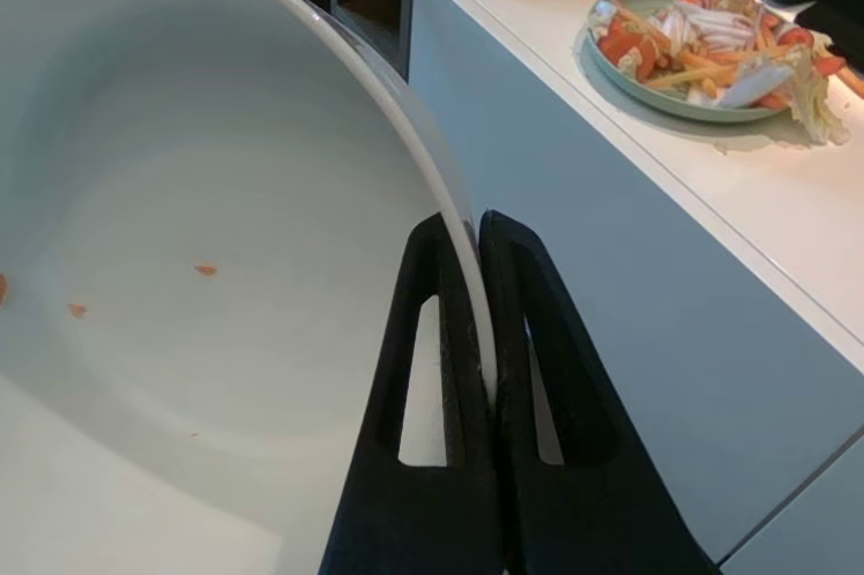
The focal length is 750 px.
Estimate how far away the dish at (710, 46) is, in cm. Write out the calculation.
True span ≈ 24.1 cm
Edges: (587, 21), (856, 76)
Apparent span = sqrt((856 - 587)^2 + (76 - 21)^2) = 275 px
Distance = focal length * true span / apparent span = 750 * 24.1 / 275 = 65.7 cm
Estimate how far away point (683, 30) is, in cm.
63.0
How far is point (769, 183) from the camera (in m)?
0.577
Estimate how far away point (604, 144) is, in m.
0.604
